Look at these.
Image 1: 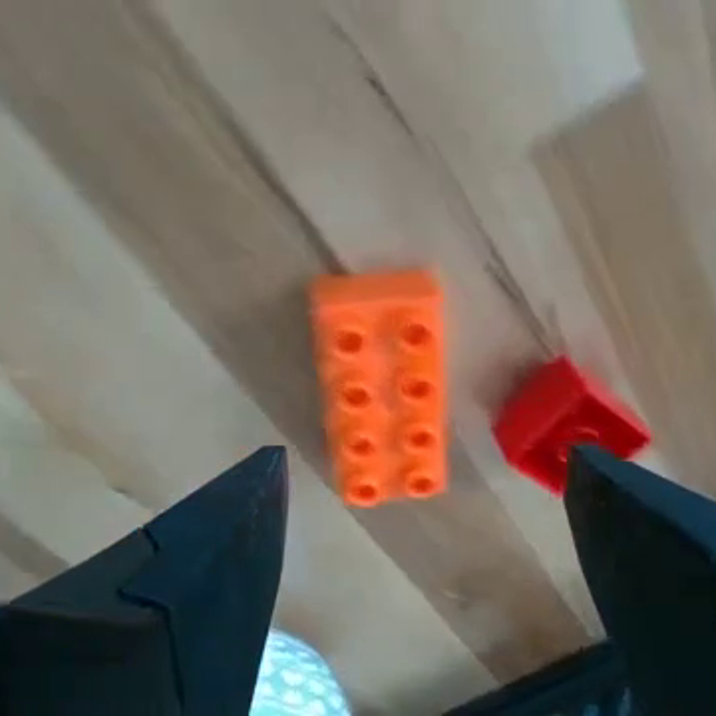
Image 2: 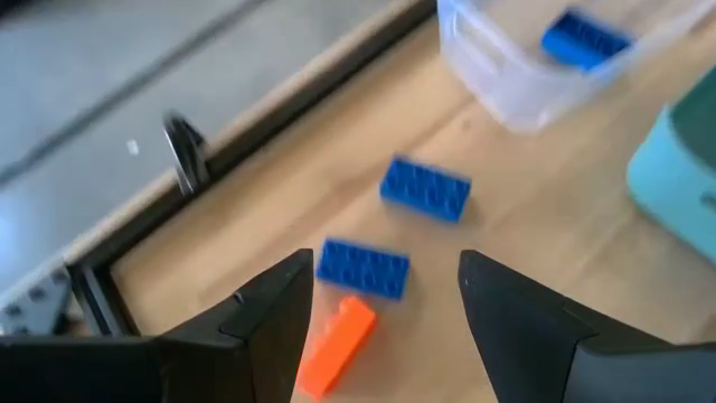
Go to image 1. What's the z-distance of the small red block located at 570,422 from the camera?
7.2 inches.
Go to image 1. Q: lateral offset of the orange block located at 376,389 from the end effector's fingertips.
Left 0.4 inches.
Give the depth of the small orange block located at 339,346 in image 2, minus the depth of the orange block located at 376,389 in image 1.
2.8 inches.
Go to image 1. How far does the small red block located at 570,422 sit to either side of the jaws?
Right 1.8 inches.
